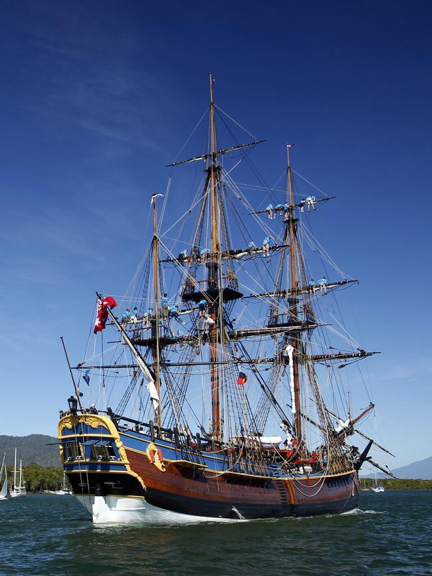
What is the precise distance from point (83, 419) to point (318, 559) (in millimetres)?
15538

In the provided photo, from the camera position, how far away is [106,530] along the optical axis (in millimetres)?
33562

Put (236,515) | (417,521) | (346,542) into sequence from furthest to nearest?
(417,521)
(236,515)
(346,542)

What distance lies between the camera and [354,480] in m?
58.9

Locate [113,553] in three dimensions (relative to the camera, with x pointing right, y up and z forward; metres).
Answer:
(-4.64, -12.06, 27.20)

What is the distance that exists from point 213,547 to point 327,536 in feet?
32.7

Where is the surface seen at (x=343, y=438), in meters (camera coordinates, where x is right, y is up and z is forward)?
(12.93, -15.26, 60.75)

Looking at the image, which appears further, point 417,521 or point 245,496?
point 417,521

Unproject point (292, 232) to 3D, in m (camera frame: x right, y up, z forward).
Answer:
(8.92, 6.54, 70.06)

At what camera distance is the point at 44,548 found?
3014cm

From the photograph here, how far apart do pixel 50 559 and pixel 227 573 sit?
27.4ft

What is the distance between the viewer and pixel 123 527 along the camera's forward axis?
113ft

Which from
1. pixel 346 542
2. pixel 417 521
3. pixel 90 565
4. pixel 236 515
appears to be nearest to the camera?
pixel 90 565

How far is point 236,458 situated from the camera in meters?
41.4

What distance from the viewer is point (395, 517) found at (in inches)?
2154

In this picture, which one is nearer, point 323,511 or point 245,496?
point 245,496

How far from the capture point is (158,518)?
35.3m

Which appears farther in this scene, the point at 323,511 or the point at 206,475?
the point at 323,511

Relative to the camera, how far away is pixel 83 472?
116 ft

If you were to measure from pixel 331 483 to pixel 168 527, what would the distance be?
71.1ft

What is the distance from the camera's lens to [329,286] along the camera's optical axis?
68062mm

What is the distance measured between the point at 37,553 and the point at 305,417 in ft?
119

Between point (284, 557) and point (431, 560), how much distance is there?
7.14 meters
